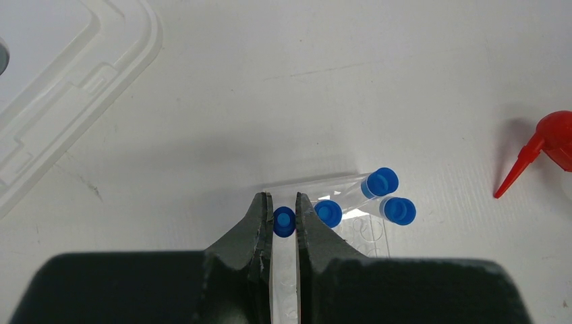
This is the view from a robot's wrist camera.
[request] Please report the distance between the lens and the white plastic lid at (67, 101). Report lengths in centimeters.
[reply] About 20.9cm.
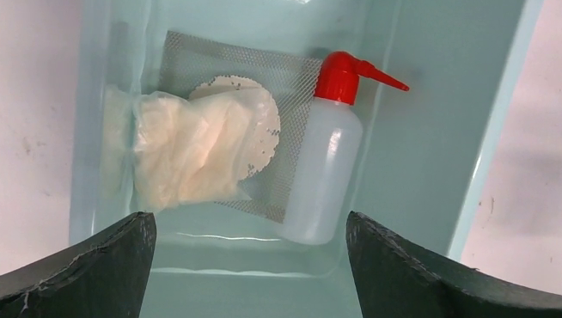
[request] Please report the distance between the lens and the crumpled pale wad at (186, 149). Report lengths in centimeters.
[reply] About 26.6cm.
